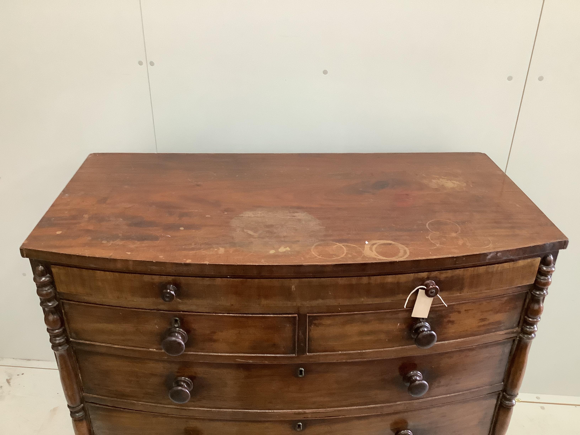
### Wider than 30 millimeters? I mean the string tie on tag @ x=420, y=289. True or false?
True.

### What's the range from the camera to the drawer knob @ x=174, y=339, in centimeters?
141.6

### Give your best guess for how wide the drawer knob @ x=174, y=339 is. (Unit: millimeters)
49

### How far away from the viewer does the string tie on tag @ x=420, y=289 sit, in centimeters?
140.9

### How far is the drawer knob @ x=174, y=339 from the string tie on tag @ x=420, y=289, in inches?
20.0

